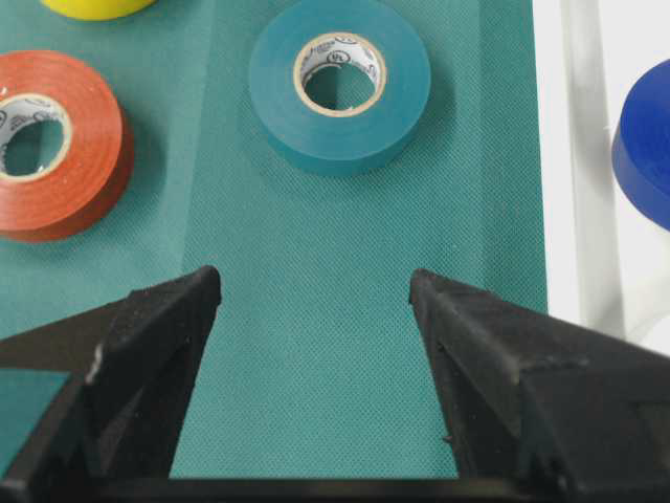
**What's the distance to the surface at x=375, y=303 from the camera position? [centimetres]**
About 26.5cm

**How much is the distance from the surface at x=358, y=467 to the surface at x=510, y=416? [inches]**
About 6.4in

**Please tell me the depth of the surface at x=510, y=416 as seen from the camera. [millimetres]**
About 97mm

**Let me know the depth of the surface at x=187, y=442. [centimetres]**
About 25.2cm

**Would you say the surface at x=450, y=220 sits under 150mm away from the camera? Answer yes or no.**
No

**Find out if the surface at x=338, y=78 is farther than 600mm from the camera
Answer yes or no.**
No

